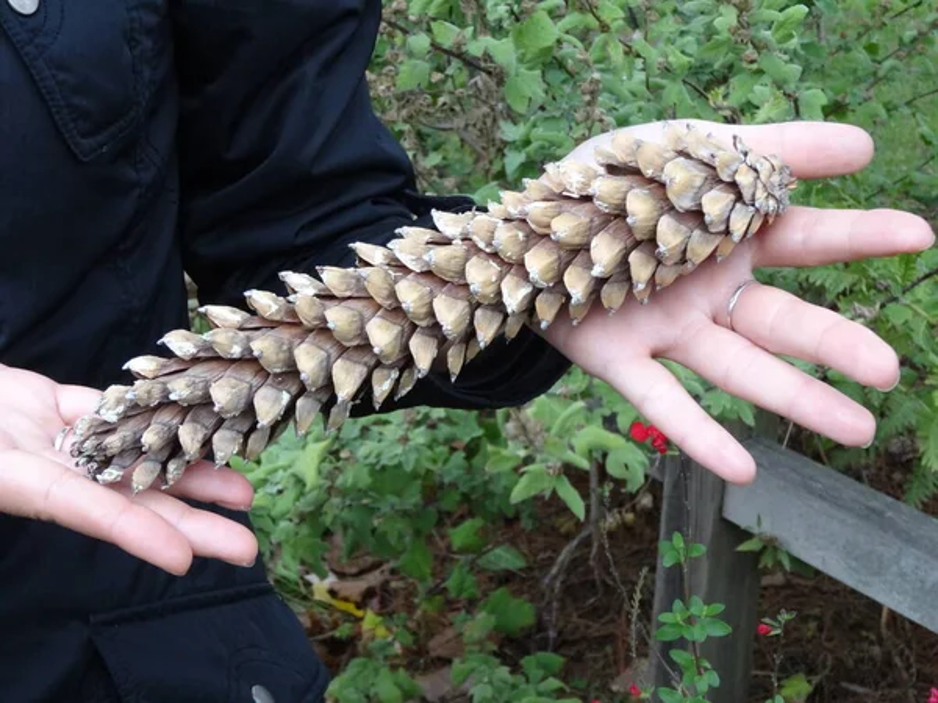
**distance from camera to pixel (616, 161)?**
80.3 cm

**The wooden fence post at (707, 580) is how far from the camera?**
129.6 cm

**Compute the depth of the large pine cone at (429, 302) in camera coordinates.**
78.8 cm

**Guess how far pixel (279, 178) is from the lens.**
88.5 cm

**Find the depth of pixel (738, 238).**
78.4 cm

